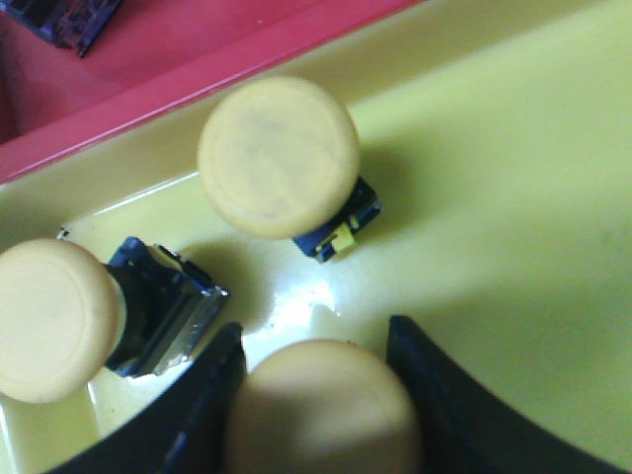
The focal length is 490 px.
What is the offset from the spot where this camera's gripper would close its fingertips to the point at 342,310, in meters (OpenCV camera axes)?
(0.008, 0.000, 0.063)

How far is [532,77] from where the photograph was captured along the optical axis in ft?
0.591

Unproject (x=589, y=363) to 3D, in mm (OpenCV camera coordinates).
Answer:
(92, 46, 164)

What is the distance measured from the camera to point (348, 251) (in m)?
0.182

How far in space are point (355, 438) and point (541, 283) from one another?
112mm

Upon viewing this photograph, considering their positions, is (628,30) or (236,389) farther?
(628,30)

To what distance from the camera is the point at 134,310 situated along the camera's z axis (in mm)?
137

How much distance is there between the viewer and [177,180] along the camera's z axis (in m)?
0.198

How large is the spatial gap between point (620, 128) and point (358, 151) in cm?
11.6

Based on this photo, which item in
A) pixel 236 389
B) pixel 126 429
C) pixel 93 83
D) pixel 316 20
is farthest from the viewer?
pixel 93 83

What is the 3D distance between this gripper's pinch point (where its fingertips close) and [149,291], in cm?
6.2

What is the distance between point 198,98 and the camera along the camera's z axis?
16.8 centimetres

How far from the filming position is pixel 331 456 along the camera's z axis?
86mm

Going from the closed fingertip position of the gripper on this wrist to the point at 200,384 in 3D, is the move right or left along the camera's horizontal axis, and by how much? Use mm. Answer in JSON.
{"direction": "left", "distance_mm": 22}

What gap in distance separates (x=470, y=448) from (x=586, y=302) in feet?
0.409

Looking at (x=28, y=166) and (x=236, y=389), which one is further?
(x=28, y=166)

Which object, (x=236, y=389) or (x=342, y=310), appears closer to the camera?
(x=236, y=389)

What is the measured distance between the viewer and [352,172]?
110mm

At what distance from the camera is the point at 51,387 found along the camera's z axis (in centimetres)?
11.4

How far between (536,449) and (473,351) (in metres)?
0.111

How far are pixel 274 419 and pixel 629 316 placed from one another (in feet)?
0.445

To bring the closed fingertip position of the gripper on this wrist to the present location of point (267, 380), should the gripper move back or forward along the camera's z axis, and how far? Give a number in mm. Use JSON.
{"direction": "back", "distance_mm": 25}

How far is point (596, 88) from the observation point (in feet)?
0.577

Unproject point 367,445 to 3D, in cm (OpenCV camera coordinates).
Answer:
(1.0, 3.8, 8.5)

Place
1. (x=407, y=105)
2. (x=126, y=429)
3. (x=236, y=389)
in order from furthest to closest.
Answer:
(x=407, y=105) → (x=236, y=389) → (x=126, y=429)

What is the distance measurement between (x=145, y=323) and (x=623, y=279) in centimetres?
15.6

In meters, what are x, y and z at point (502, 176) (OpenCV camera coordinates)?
(0.069, -0.018, 0.177)
